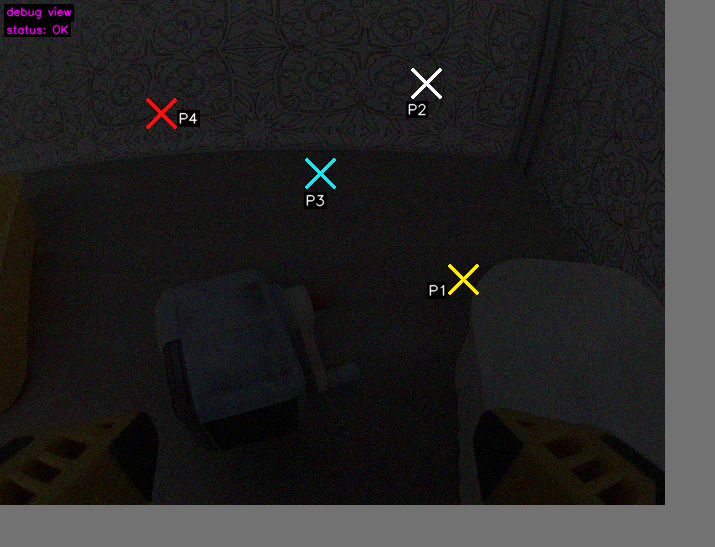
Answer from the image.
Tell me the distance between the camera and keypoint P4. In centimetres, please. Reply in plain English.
The depth of keypoint P4 is 40.1 cm.
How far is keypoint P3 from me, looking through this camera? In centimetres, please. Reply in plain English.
The camera's distance to keypoint P3 comes out to 35.8 cm.
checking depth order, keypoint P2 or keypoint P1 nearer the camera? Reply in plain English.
For keypoint P2 versus keypoint P1, closer to the camera is keypoint P1.
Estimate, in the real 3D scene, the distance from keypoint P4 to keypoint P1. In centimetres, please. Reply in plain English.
Straight-line distance, keypoint P4 to keypoint P1: 38.5 cm.
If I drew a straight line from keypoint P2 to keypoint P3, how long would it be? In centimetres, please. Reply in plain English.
Straight-line distance, keypoint P2 to keypoint P3: 18.3 cm.
